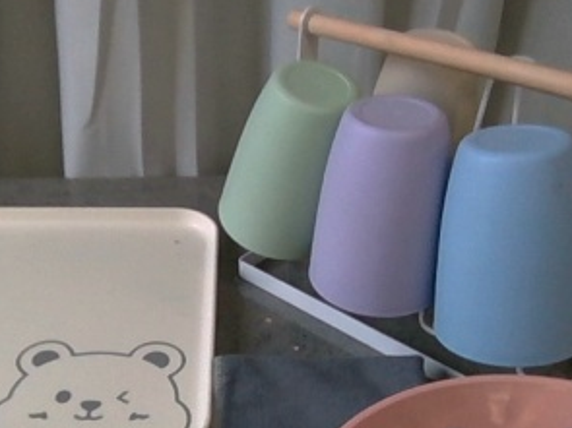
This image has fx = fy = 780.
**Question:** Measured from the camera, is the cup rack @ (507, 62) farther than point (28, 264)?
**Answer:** Nope

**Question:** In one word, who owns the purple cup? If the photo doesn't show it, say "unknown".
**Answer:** Unknown

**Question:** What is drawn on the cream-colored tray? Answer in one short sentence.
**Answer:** A winking bear is drawn on it in grey.

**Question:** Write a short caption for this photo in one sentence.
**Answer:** Pastel cups hang upside down on a rack beside a cream tray and a pink dish.

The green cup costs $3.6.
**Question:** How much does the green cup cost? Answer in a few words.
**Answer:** It costs $3.6.

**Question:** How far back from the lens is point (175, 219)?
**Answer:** Looks like 24.2 inches.

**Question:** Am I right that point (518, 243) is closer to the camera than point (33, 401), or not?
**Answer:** Yep

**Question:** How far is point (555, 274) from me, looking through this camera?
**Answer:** 14.8 inches from the camera.

